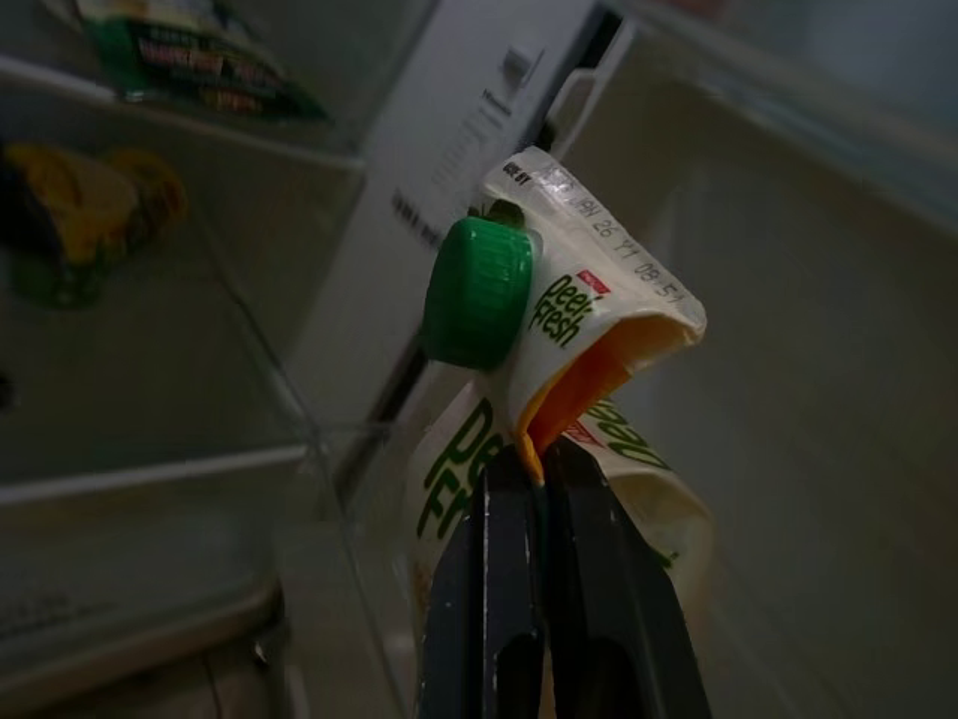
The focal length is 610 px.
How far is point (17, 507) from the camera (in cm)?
31.1
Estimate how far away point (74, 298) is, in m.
0.43
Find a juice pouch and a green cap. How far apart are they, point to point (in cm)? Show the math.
Juice pouch: pixel (547, 300), depth ≈ 9.9 cm
Green cap: pixel (481, 283), depth ≈ 10.3 cm
Gap in the image plane ≈ 1.1 cm
Depth gap = 10.3 - 9.9 = 0.4 cm
Straight-line distance = sqrt(gap in the image plane^2 + depth gap^2) = sqrt(1.1^2 + 0.4^2) = 1.2 cm
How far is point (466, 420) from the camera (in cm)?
12.8
